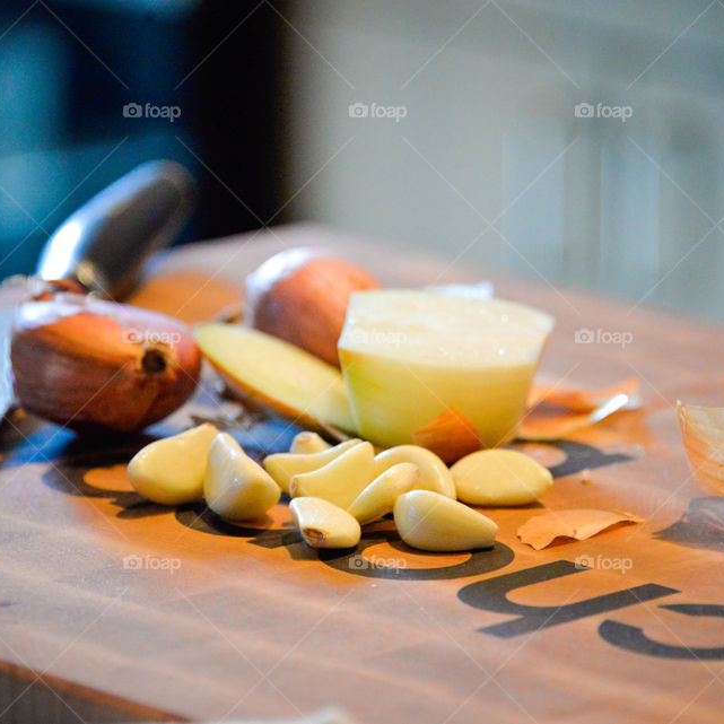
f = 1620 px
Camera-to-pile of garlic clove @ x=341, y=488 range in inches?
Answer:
16.9 inches.
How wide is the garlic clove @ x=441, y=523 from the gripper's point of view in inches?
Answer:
0.5 inches.
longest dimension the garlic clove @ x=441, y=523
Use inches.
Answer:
1.0 inches.
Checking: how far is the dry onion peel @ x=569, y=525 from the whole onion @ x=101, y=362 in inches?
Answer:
5.6 inches.
